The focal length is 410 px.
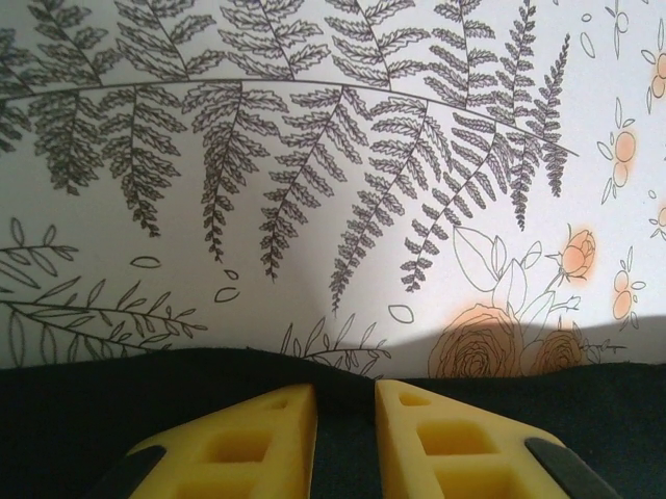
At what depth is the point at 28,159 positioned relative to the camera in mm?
66

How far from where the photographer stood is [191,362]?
8.0 cm

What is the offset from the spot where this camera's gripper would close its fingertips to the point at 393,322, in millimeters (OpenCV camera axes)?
(13, -15, 12)

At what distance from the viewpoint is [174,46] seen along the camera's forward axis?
0.243 ft

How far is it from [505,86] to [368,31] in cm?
4.6

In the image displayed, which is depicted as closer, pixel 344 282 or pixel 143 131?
pixel 143 131

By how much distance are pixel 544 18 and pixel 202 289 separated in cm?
12.3

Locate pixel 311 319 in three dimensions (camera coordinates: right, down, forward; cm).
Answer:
(-0.6, 1.6, 9.5)

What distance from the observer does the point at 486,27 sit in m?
0.11

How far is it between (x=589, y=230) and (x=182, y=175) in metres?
0.14

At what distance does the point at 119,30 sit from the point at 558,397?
0.15 metres

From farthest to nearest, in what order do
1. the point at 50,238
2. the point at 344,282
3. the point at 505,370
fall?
the point at 505,370 > the point at 344,282 > the point at 50,238

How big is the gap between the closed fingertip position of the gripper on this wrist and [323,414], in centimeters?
0.6

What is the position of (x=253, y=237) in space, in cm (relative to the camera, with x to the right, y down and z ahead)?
(-1.8, -0.3, 8.6)

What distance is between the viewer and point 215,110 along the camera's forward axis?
3.11 inches

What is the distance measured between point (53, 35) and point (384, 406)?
3.38 inches

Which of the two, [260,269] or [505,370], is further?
[505,370]

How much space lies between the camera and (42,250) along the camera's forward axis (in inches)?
2.69

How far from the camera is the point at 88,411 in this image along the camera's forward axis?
7.1 centimetres

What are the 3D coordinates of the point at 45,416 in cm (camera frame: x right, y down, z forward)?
(-5.0, 2.8, 6.8)

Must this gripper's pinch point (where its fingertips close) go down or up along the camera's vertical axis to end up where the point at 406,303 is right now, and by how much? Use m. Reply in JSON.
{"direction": "up", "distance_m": 0.020}

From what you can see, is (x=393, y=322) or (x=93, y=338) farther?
(x=393, y=322)

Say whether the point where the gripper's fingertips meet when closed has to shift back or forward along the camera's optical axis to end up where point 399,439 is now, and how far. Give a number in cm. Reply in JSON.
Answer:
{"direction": "back", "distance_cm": 2.9}

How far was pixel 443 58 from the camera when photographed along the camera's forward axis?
0.10 m

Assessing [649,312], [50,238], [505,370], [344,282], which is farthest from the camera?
[649,312]

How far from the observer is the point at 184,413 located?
0.08m

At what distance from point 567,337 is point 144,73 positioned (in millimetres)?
151
